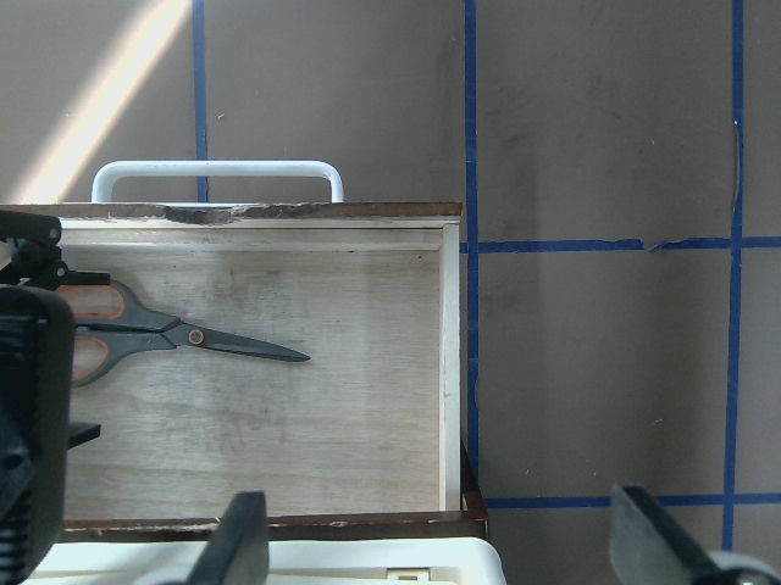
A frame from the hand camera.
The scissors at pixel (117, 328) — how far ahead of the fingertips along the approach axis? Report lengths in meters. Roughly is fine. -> approximately 0.23 meters
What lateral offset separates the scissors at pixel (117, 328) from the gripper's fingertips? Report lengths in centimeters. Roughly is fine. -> 21 centimeters to the left
